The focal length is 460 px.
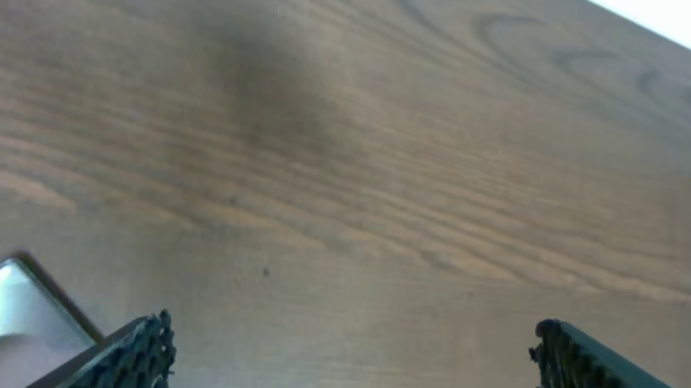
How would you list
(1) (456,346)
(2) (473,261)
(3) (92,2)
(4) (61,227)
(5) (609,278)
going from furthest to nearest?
(5) (609,278), (2) (473,261), (1) (456,346), (3) (92,2), (4) (61,227)

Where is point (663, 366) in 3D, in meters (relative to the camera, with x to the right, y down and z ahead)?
(0.311, 0.169, 0.436)

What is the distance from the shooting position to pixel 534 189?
0.429 meters

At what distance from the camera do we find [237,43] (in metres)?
0.350

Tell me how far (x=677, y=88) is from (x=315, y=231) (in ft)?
1.746

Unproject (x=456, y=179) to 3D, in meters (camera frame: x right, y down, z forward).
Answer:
(0.097, -0.013, 0.397)

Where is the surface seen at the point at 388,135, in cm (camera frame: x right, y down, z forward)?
(3.6, -4.9, 38.1)

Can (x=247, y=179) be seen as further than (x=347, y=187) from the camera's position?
No

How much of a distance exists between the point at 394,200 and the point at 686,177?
1.317 ft

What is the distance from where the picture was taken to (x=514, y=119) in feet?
1.447

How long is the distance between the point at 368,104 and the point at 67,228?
232 mm

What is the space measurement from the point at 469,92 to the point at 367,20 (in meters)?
0.116

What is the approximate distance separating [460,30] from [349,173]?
200 millimetres

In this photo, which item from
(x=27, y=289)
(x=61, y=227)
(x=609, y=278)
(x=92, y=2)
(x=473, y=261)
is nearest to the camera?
(x=27, y=289)

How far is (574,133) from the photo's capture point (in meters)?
0.469

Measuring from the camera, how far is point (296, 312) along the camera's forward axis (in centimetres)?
31.8

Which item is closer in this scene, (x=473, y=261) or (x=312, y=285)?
(x=312, y=285)

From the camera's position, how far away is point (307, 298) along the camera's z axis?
12.74 inches

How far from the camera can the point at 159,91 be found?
320mm

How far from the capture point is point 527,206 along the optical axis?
42.1 cm

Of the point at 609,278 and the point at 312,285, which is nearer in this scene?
the point at 312,285

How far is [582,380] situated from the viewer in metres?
0.077

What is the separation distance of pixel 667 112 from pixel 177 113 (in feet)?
1.849
